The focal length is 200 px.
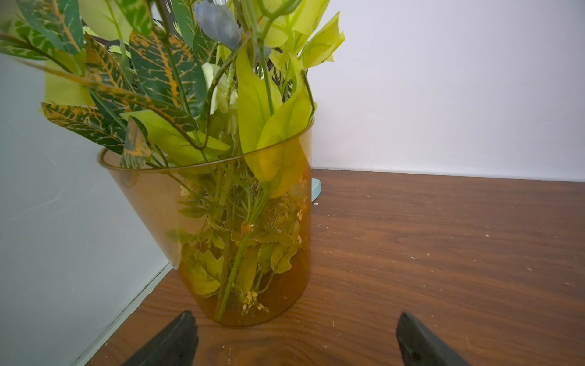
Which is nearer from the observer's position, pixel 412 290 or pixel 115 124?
pixel 115 124

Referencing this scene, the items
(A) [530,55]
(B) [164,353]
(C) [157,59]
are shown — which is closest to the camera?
(B) [164,353]

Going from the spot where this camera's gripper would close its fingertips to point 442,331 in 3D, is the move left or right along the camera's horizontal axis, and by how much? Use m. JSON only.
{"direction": "right", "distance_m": 0.138}

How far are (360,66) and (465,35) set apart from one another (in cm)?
15.8

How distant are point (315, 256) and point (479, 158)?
0.389 m

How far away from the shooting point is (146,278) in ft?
0.890

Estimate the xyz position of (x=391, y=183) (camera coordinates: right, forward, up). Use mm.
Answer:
(194, 403, 28)

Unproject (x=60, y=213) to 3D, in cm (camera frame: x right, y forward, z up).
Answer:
(-23.4, 20.6, -1.2)

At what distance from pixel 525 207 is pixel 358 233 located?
0.883 feet

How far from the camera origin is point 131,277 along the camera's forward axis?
0.874 ft

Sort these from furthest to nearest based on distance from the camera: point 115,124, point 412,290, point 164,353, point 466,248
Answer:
1. point 466,248
2. point 412,290
3. point 115,124
4. point 164,353

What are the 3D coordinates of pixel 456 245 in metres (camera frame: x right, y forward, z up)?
(0.212, 0.266, -0.056)

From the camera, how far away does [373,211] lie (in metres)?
0.335

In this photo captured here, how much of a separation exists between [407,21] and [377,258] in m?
0.361

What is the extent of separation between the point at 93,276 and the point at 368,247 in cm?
33.4

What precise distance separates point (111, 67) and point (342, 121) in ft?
1.337

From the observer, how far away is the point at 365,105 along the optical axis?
1.389 ft

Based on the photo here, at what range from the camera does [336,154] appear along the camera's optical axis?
0.483m

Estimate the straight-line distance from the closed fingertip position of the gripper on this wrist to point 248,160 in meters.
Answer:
0.090

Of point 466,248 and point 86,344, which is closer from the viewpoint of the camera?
point 86,344

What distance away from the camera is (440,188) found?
0.378m

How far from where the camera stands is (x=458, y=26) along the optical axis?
32.3 centimetres

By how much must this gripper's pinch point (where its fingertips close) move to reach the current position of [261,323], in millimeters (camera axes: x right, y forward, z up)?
(-31, 110, -65)

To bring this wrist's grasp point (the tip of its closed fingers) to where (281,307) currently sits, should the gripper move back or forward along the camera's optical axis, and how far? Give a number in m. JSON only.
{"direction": "forward", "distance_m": 0.114}

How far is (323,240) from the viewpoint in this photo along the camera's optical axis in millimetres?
290

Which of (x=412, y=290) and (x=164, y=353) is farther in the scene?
(x=412, y=290)

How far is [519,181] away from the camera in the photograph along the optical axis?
1.243ft
